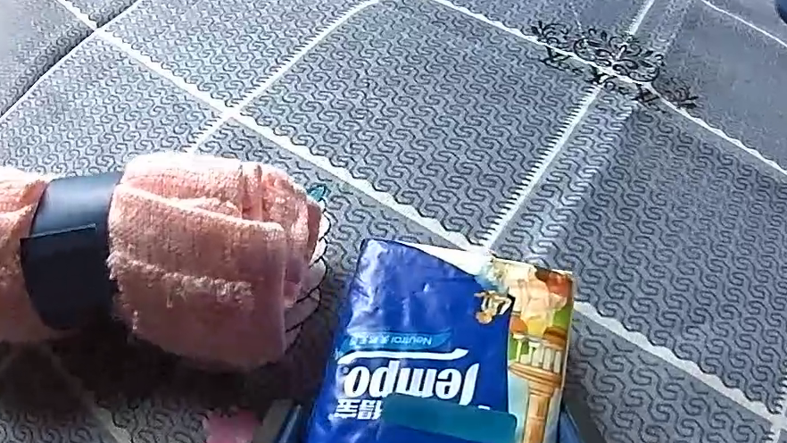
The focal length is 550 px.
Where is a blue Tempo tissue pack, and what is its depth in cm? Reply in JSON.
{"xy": [430, 436], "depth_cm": 10.2}
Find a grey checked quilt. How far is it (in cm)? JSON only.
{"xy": [475, 45], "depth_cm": 21.6}
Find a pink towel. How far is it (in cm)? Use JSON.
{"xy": [212, 238], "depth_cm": 11.9}
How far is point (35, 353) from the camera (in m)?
0.14
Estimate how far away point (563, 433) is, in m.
0.11
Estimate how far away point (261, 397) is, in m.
0.14
